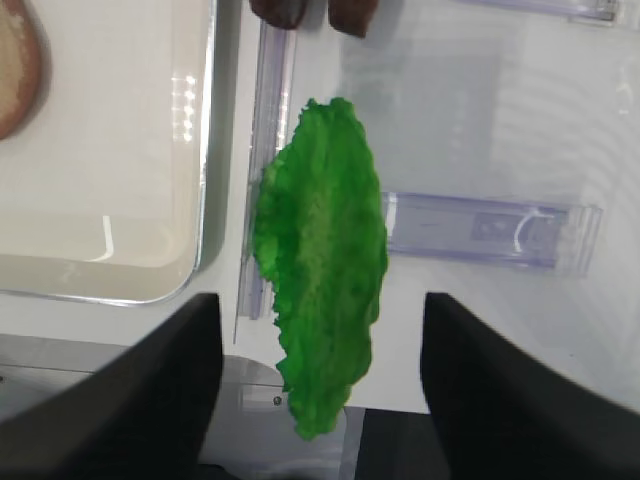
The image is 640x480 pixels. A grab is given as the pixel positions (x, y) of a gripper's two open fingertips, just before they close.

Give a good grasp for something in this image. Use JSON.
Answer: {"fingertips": [[248, 283], [420, 301]]}

